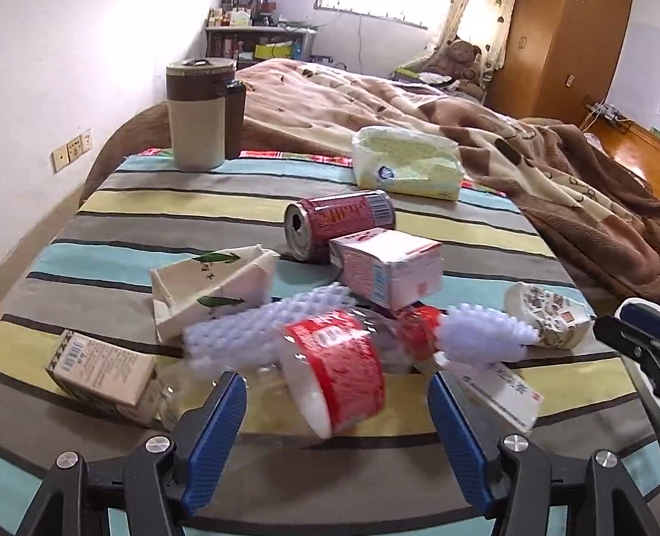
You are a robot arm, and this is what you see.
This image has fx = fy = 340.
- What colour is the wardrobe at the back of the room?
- Brown
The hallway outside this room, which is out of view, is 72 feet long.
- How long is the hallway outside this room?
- 72 feet
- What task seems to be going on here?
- Picking up or sorting discarded packaging
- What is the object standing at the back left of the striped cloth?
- A lidded cup with a handle
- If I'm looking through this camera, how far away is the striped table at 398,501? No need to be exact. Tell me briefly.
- The depth is 14 centimeters.
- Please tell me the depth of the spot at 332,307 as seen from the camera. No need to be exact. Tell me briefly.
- About 20 centimeters.
